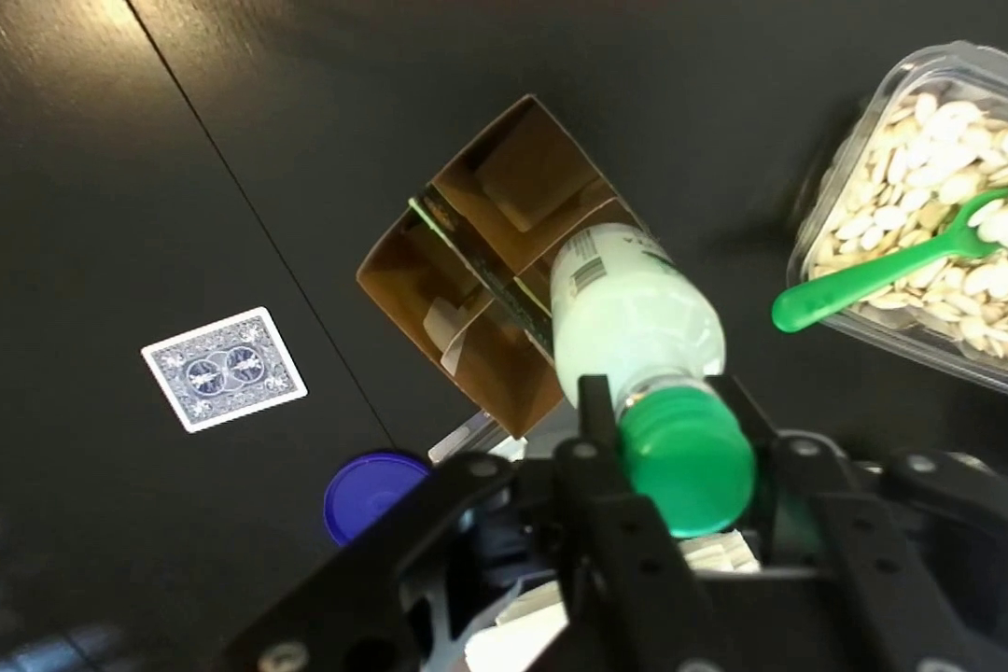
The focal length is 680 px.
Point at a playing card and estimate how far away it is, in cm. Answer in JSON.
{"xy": [224, 369], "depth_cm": 45.2}
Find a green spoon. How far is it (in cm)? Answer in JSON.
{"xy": [879, 275], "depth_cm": 34.8}
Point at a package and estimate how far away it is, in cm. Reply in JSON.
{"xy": [534, 169], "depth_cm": 39.8}
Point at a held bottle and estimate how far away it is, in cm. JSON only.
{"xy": [637, 308], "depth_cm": 19.7}
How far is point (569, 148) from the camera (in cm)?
39.4
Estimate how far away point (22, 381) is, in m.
0.459
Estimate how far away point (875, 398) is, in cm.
44.7
